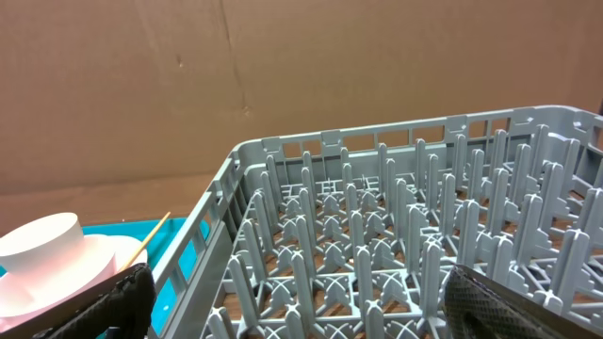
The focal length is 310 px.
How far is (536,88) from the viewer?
0.54m

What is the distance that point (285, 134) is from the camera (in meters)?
0.61

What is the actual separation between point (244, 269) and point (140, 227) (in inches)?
11.57

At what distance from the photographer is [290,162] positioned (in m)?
0.48

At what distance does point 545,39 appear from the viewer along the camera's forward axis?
0.51 metres

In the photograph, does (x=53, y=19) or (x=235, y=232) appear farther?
(x=53, y=19)

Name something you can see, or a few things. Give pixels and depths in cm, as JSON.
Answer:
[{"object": "cup", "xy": [42, 250], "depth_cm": 30.6}, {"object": "brown cardboard wall", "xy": [282, 76], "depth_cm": 56.1}]

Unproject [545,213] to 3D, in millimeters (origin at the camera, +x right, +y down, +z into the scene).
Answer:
(271, 49, 331)

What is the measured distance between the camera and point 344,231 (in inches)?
15.41

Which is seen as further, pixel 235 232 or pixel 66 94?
pixel 66 94

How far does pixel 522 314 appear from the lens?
0.210 ft

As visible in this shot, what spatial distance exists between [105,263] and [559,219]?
1.709 ft

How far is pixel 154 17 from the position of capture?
0.53 m

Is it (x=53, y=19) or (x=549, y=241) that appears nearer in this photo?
(x=549, y=241)

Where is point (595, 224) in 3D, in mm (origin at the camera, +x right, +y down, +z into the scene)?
(273, 52, 279)

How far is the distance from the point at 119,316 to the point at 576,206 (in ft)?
1.57

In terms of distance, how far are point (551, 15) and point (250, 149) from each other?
0.54 metres

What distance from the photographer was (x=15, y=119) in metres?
0.64
